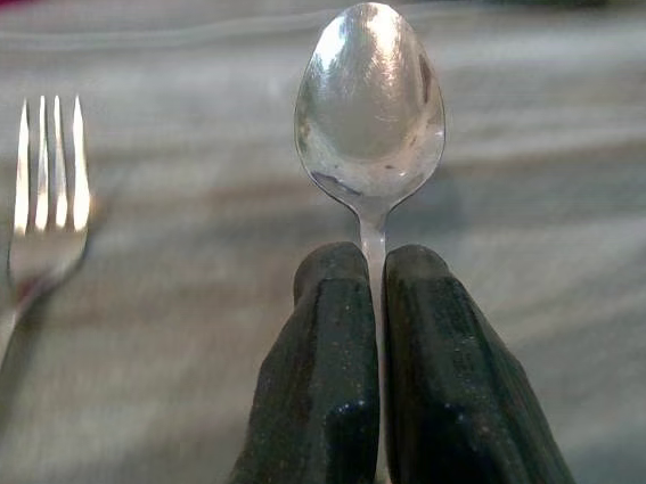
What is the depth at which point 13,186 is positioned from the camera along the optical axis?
0.161 meters

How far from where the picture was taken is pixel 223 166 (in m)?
0.177

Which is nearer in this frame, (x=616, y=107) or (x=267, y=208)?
(x=267, y=208)

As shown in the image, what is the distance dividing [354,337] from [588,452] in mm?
79

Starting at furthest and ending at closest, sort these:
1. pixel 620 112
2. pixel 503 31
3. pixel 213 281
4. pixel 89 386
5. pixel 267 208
pixel 503 31 > pixel 620 112 > pixel 267 208 > pixel 213 281 > pixel 89 386

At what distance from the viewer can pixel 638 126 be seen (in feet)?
0.692

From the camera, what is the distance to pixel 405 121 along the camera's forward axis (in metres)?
0.123

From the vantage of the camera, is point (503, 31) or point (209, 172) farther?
point (503, 31)

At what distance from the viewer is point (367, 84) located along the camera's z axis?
12.4 centimetres

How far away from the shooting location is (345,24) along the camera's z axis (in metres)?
0.128

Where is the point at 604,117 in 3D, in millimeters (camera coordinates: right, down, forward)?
(133, -59, 215)

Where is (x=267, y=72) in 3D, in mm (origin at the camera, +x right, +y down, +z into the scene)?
(-28, -87, 234)

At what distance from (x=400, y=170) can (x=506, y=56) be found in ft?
0.601

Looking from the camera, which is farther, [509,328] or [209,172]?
[209,172]

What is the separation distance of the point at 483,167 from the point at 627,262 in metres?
0.061

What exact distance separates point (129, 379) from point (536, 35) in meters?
0.292

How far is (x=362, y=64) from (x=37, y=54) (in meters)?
0.203

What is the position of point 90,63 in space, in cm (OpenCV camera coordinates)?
(-11.8, -9.1, 23.4)

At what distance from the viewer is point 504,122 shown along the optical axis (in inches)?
8.24

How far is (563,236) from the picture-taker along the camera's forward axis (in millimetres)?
158

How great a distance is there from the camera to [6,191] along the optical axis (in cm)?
15.9

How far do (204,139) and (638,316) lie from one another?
0.541ft

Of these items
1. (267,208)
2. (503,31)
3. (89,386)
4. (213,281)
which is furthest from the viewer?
(503,31)
